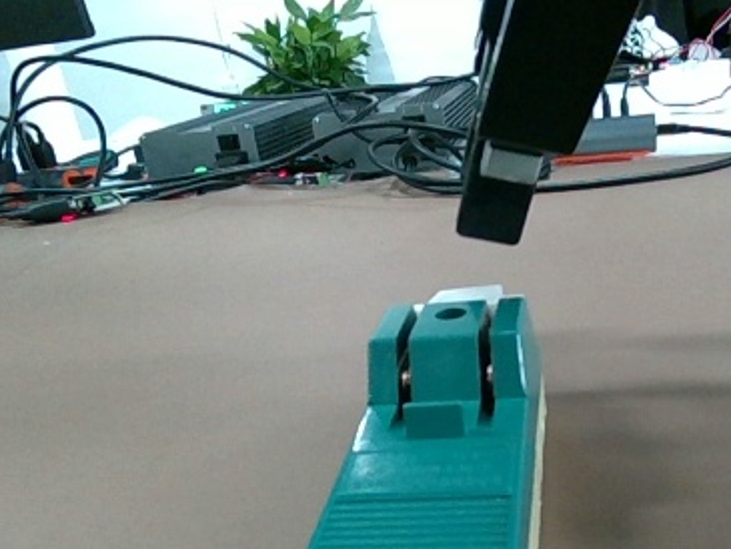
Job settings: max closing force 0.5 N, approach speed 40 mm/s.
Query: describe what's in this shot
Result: A green switch-like device sits on a brown surface below a black gripper finger, with grey electronics boxes, tangled black cables and a leafy plant behind.
Query: Please report how much more distance separates the camera from point (553, 125) than from the load switch at (429, 529).
Result: 51 mm
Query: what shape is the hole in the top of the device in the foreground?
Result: It's a round hole, which looks oval from this angle.
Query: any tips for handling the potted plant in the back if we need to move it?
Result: Lift it by its pot rather than the leaves, and keep it clear of the cables around it.
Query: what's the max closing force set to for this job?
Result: The max closing force is set to 0.5 N.
Query: Estimate the distance between the camera and point (635, 147).
Result: 631 mm
